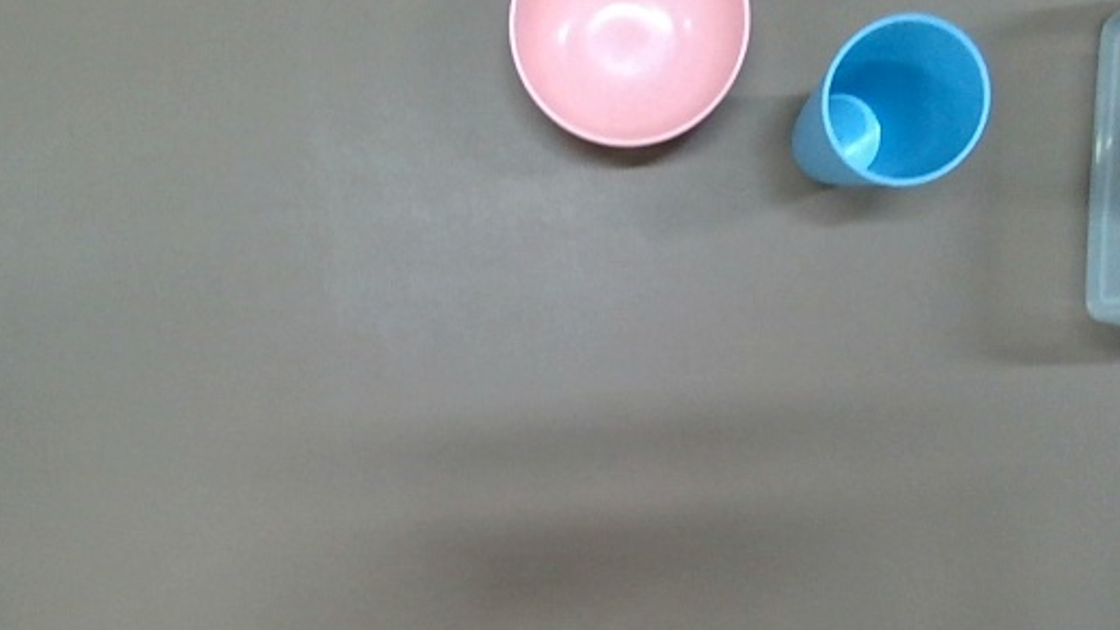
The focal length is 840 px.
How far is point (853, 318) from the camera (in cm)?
53.4
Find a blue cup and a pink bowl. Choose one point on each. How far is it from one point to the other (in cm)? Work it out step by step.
Blue cup: pixel (898, 111), depth ≈ 48.9 cm
Pink bowl: pixel (629, 22), depth ≈ 50.8 cm
Difference in the image plane ≈ 16.8 cm
Depth difference = 50.8 - 48.9 = 1.9 cm
Total distance = √(difference in the image plane² + depth difference²) = √(16.8² + 1.9²) = 16.9 cm
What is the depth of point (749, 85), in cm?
52.1
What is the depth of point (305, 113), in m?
0.537
